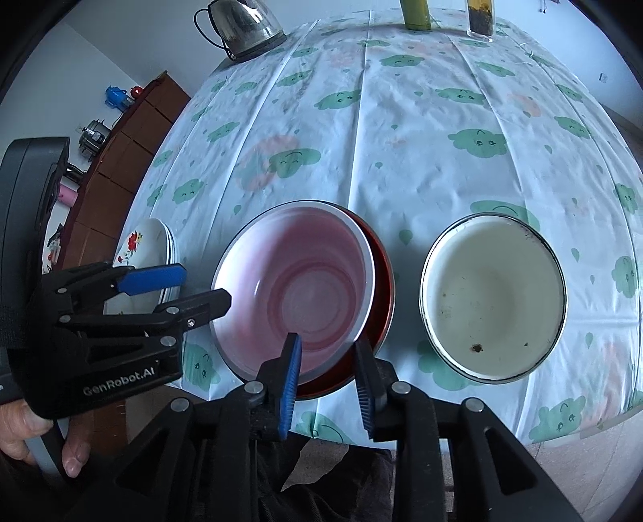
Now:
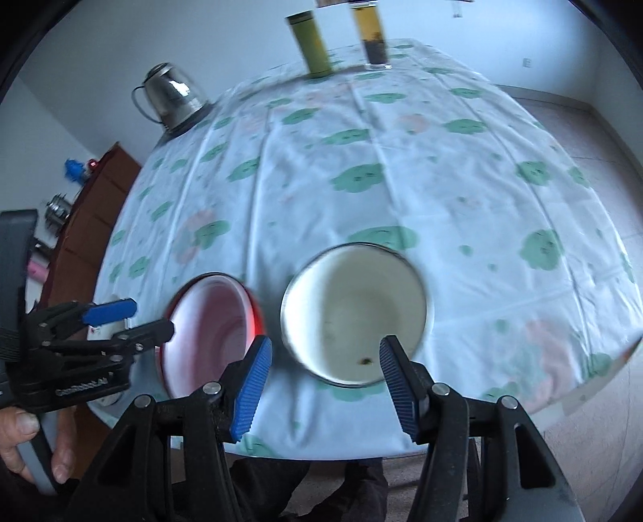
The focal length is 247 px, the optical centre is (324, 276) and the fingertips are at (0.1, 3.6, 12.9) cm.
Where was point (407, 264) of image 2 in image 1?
[552, 256]
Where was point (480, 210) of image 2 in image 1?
[588, 217]
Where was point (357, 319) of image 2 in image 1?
[478, 299]
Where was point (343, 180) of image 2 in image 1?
[463, 140]
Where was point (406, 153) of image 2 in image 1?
[524, 133]
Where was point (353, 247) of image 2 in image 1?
[500, 219]
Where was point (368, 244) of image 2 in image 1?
[517, 221]
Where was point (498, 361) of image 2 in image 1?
[579, 373]
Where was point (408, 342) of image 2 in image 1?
[535, 339]
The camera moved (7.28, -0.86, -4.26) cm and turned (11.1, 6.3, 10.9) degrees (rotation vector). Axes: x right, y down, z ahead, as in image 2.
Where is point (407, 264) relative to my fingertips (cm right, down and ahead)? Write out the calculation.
In image 1: (552, 256)
Lens distortion: too large to triangulate
Estimated depth ~ 16.9 cm
Right of the camera ~ 5.9 cm
Down from the camera ~ -0.8 cm
Offset = (right, down, depth) - fingertips = (5.9, -0.8, 16.9) - (0.1, 3.6, 12.9) = (5.8, -4.4, 4.0) cm
Would closing now pinch that exact spot? no
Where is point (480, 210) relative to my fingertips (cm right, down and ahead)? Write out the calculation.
In image 1: (588, 217)
Lens distortion: too large to triangulate
Estimated depth ~ 21.5 cm
Right of the camera ~ 16.4 cm
Down from the camera ~ -6.9 cm
Offset = (right, down, depth) - fingertips = (16.4, -6.9, 21.5) - (0.1, 3.6, 12.9) = (16.3, -10.5, 8.6) cm
Would closing now pinch that exact spot? no
